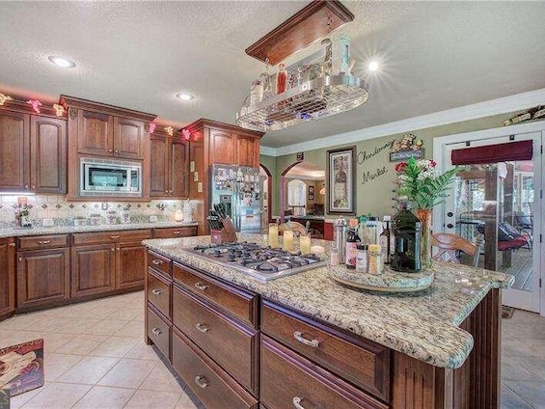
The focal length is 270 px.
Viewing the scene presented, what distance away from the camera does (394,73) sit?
2672mm

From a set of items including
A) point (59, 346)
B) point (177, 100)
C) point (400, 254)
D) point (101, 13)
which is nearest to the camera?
point (400, 254)

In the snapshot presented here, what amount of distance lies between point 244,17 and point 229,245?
1.58m

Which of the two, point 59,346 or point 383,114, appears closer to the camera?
point 59,346

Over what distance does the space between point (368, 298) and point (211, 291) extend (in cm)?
83

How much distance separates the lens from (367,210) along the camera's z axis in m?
4.70

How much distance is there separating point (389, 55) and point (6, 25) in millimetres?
2872

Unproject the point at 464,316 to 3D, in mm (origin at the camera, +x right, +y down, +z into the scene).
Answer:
(654, 384, 974)

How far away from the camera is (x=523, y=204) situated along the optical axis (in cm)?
343

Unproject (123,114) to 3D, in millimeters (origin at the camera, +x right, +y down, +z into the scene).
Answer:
(-2000, -1212, 3580)

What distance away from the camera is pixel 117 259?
347 centimetres

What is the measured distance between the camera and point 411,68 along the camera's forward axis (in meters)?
2.58

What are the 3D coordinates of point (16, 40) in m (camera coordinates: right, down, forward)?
(-1.95, -1.24, 1.99)

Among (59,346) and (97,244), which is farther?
(97,244)

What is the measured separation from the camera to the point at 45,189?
127 inches

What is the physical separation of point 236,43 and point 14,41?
66.9 inches

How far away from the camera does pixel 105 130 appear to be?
3473mm

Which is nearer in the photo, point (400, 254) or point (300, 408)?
point (300, 408)

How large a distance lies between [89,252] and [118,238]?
35cm

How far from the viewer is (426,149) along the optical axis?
4006 millimetres

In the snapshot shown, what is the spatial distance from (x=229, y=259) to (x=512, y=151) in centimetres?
365

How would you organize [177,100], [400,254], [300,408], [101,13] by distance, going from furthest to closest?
[177,100] → [101,13] → [400,254] → [300,408]

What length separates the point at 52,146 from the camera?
3245mm
